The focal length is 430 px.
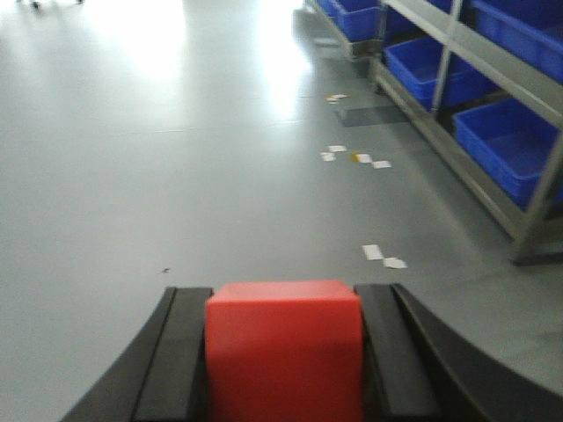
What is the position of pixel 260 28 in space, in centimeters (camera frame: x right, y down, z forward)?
(-16.5, -125.4, 326.7)

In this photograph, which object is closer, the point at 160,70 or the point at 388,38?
the point at 388,38

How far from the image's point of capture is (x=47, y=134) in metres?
2.052

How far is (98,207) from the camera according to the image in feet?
5.399

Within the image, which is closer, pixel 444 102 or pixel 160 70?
pixel 444 102

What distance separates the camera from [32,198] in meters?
1.682

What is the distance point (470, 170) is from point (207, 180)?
100.9 centimetres

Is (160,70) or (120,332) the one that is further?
(160,70)

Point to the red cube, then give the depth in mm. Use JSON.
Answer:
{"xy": [285, 352], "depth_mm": 95}

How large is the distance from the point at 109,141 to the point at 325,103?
1105mm

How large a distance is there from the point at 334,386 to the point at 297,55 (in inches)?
114.82

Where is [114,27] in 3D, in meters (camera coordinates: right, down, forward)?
(-1.245, -1.250, 3.249)

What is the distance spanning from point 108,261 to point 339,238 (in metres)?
0.778

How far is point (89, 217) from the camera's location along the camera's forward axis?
1.601 meters

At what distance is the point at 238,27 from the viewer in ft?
10.769

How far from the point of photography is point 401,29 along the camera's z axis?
89.80 inches

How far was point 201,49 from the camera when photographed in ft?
9.601

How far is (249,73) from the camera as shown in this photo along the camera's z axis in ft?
8.656
